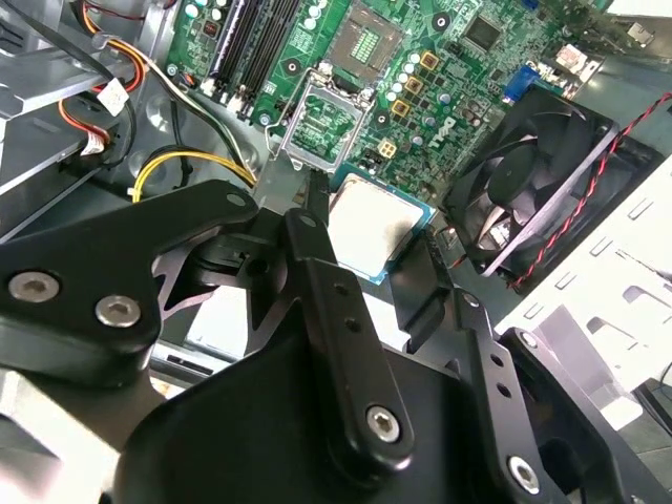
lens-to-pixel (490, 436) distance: 0.07 m
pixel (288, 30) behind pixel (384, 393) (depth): 0.21 m
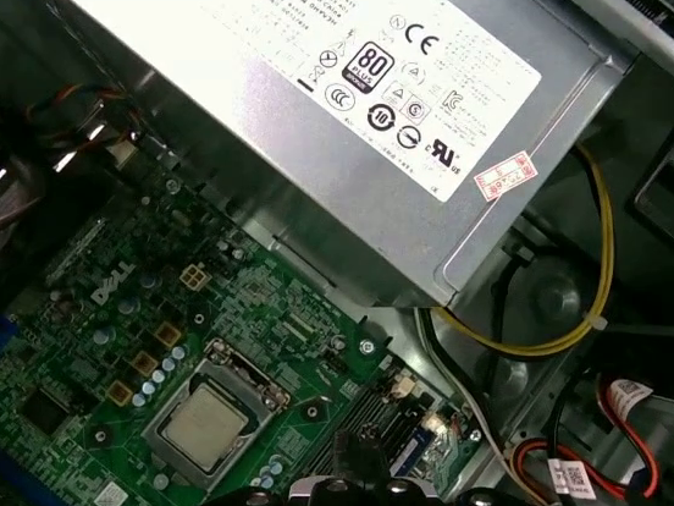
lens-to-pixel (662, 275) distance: 0.24 m
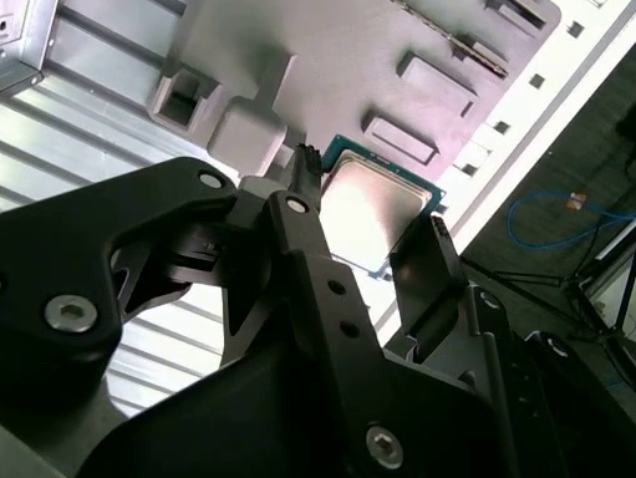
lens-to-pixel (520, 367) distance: 0.09 m
